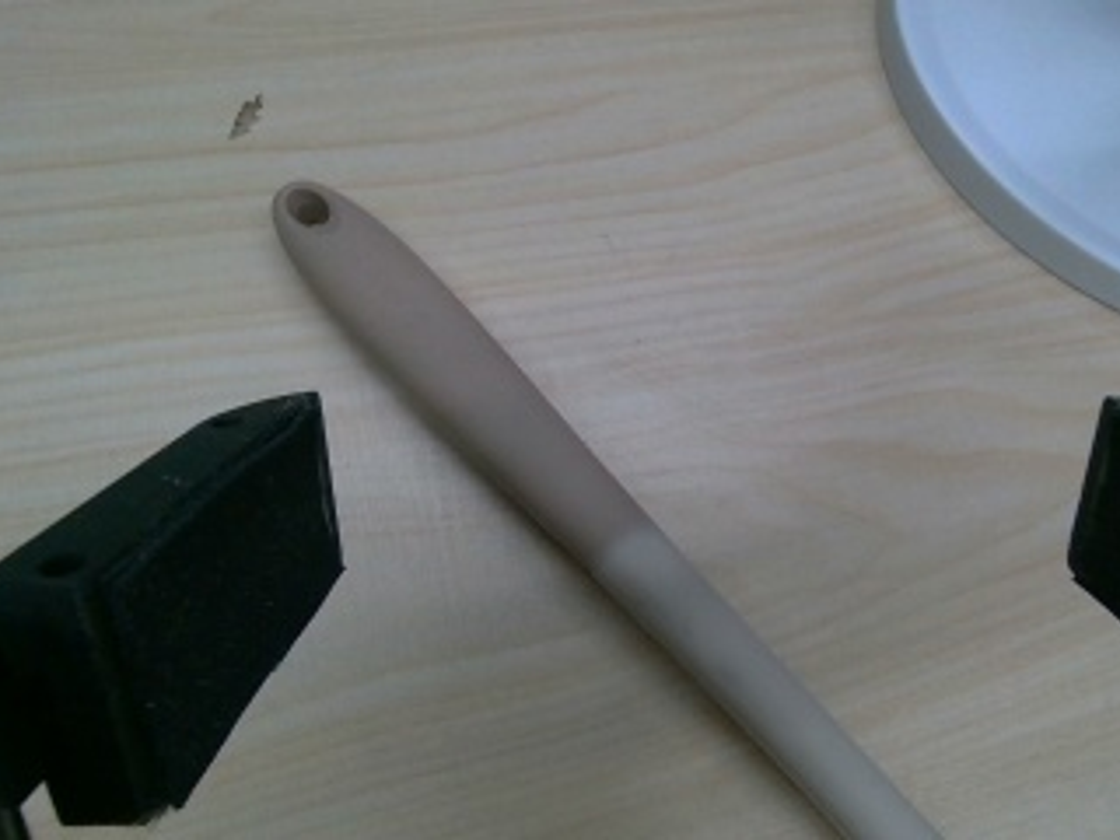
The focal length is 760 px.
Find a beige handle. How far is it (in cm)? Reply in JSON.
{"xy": [505, 435], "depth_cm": 15.7}
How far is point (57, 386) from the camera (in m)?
0.167
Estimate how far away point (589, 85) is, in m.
0.220
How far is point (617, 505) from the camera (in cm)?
15.1
